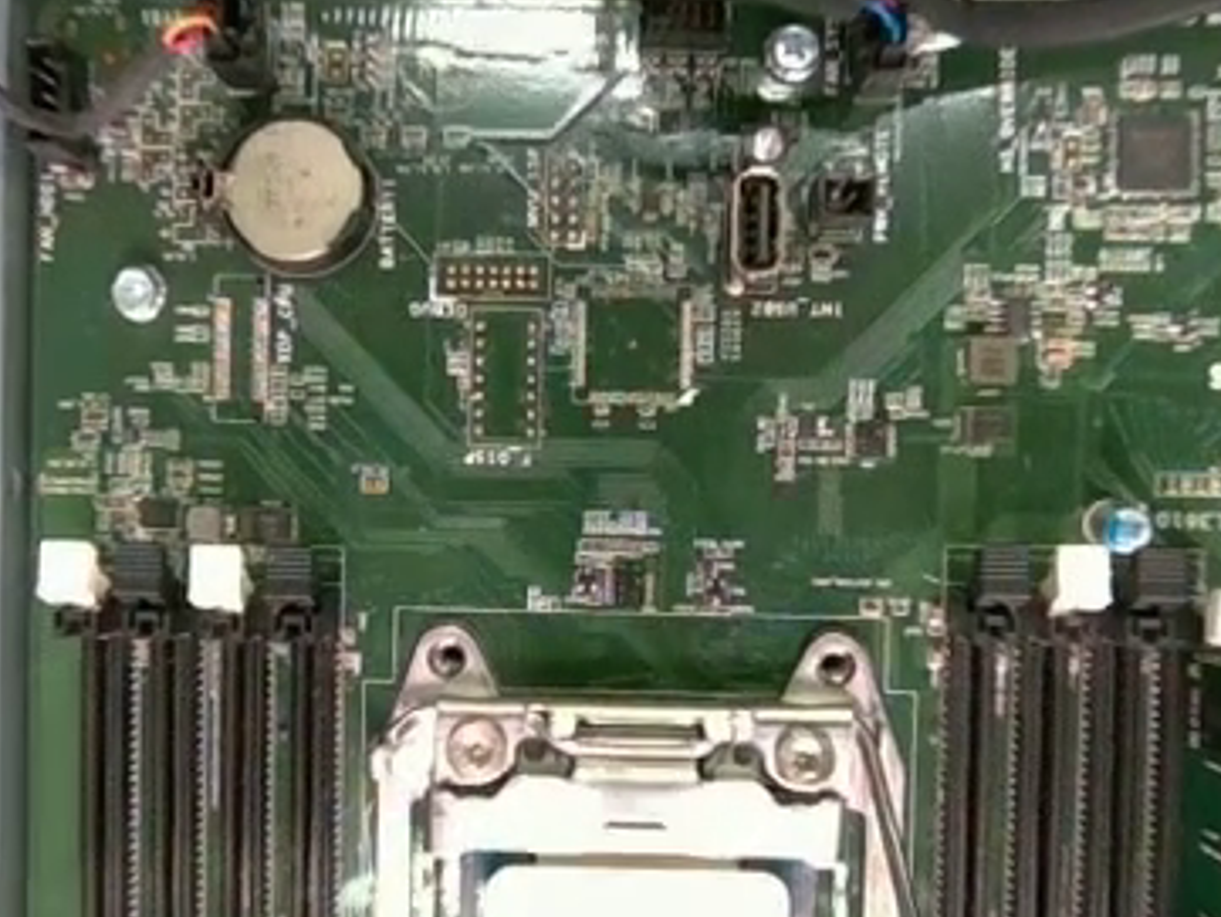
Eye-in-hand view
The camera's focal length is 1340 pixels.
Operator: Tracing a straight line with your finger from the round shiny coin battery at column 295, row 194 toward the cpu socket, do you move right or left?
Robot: right
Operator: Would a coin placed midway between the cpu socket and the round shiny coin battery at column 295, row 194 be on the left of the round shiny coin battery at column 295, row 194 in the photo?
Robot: no
